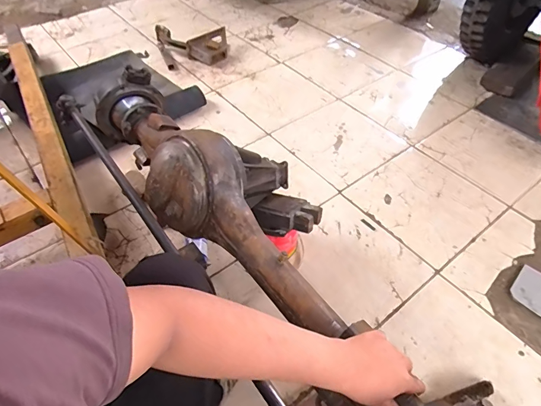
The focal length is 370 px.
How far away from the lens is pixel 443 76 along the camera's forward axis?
169.0 centimetres

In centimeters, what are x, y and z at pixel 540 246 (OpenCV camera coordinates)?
(79.7, 12.7, 110.4)

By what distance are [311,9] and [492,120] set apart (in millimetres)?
1027

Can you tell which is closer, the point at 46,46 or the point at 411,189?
the point at 411,189

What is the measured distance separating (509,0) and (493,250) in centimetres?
97.8

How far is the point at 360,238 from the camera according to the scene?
1137mm

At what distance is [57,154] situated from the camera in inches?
41.74

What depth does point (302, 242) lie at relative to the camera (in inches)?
43.91

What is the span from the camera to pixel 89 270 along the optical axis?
27.2 cm

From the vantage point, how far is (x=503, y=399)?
848mm

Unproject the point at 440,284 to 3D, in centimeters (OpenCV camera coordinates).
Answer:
(47.2, 22.6, 103.6)

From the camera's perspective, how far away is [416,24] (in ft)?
5.988

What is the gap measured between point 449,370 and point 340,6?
1.734 m

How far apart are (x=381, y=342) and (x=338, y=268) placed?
552 millimetres

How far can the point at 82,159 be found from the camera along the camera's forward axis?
1.294 m

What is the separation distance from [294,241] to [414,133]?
712mm

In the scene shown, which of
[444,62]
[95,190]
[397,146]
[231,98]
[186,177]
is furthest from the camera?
[444,62]

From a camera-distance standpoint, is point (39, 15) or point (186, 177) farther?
point (39, 15)

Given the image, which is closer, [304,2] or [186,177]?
[186,177]

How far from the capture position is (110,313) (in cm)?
27.0

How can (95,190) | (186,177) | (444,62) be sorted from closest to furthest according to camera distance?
(186,177) < (95,190) < (444,62)

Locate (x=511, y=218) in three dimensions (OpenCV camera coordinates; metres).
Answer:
(0.751, 0.047, 1.163)

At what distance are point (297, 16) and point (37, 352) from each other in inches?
77.36
